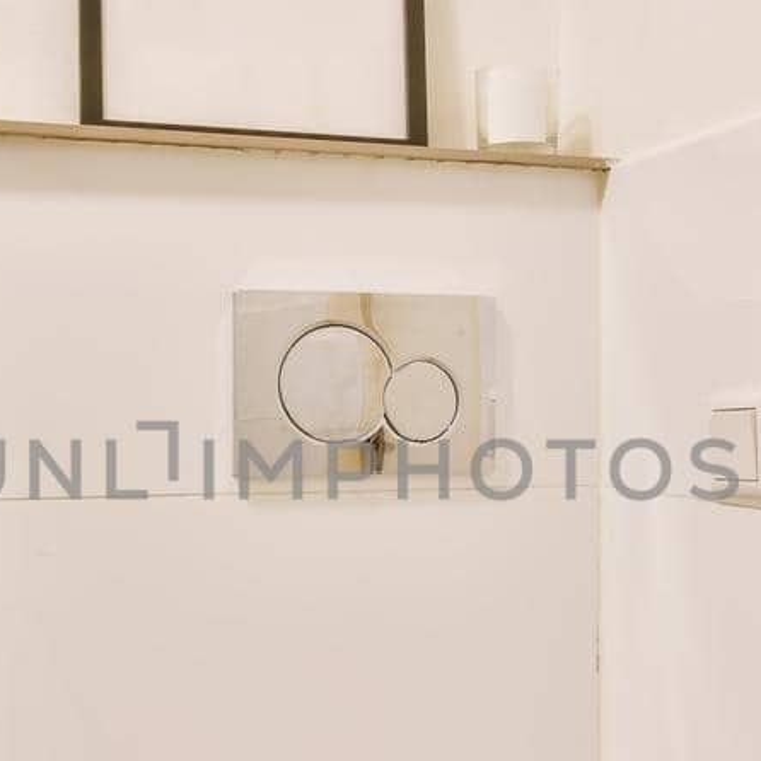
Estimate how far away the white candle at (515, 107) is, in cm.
118.9
